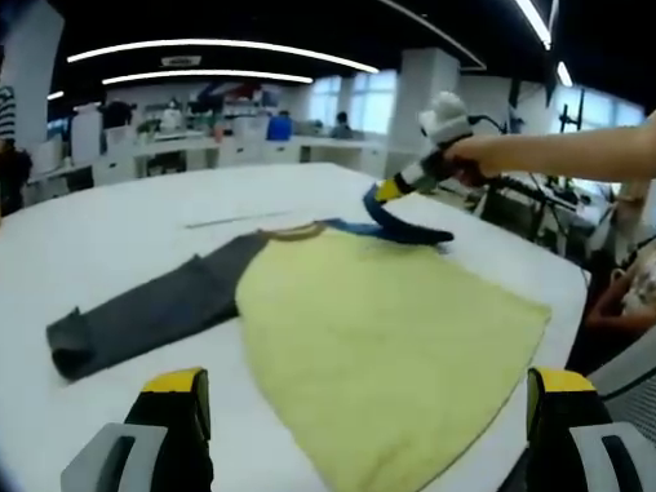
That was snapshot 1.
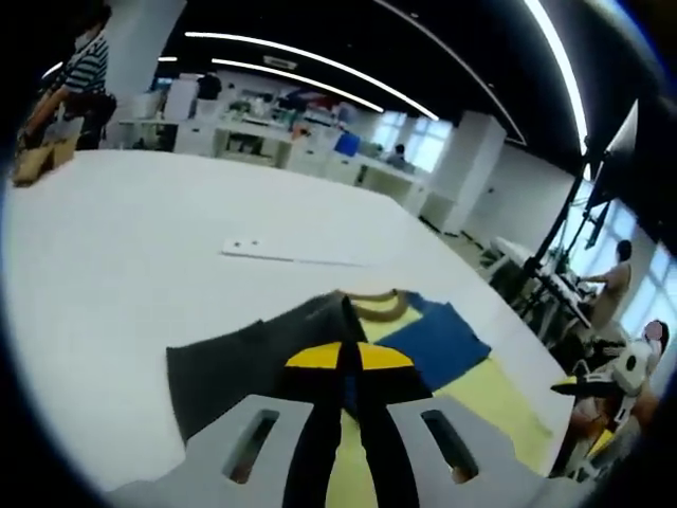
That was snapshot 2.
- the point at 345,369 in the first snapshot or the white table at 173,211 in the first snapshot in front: point at 345,369 in the first snapshot
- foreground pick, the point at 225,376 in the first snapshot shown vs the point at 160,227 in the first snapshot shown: point at 225,376 in the first snapshot shown
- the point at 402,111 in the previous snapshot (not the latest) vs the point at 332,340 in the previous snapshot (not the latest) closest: point at 332,340 in the previous snapshot (not the latest)
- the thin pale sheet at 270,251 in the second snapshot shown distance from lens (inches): 14.6
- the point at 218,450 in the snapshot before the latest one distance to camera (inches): 5.6
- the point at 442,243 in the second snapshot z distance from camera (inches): 31.1
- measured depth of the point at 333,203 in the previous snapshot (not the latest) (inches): 27.0
